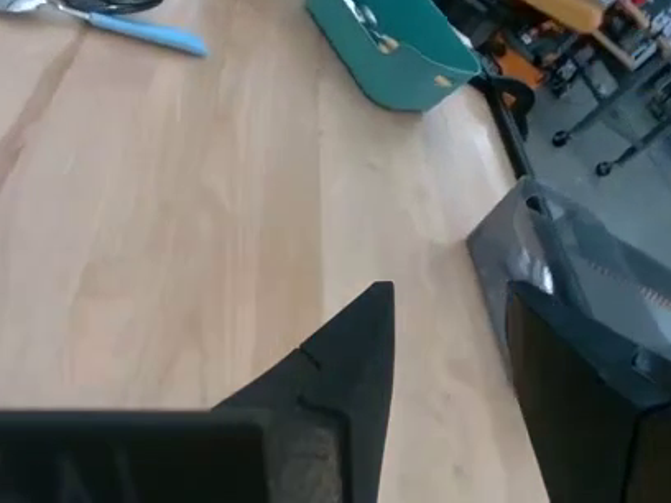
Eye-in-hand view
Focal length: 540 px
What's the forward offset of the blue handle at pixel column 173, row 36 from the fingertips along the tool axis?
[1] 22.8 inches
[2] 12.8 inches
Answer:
2
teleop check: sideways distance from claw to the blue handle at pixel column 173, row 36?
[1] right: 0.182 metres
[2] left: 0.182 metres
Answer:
2
